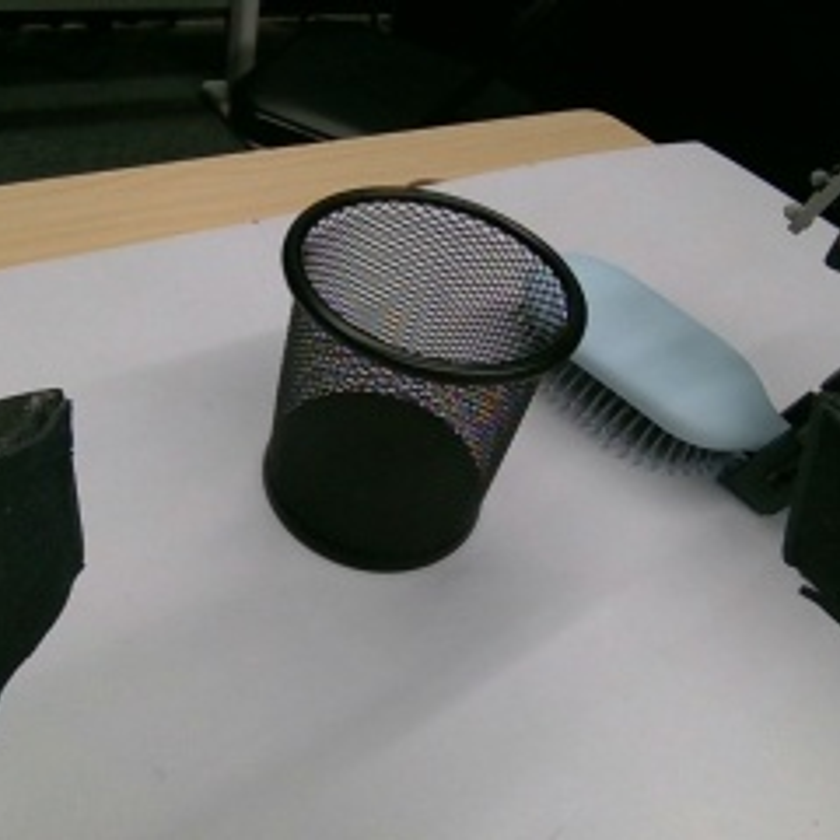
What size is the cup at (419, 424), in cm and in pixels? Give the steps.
Actual size ≈ 12.7 cm
Opposite edges: (406, 569), (442, 193)
Size in pixels = √((442 - 406)² + (569 - 193)²) = 378 px
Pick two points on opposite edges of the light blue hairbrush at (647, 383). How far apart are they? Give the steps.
Actual size ≈ 6.5 cm
Opposite edges: (606, 444), (692, 321)
Size in pixels = √((692 - 606)² + (444 - 321)²) = 150 px
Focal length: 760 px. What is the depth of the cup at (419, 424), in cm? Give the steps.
Distance from the camera = focal length · actual size / size in pixels = 760 · 12.7 / 378 = 25.5 cm
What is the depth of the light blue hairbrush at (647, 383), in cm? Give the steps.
Distance from the camera = focal length · actual size / size in pixels = 760 · 6.5 / 150 = 32.9 cm
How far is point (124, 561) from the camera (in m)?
0.244
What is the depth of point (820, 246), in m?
0.511
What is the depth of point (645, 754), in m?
0.235
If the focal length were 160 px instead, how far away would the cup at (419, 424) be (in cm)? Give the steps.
Distance from the camera = focal length · actual size / size in pixels = 160 · 12.7 / 378 = 5.4 cm
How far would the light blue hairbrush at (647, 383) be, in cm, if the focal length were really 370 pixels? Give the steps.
Distance from the camera = focal length · actual size / size in pixels = 370 · 6.5 / 150 = 16.0 cm
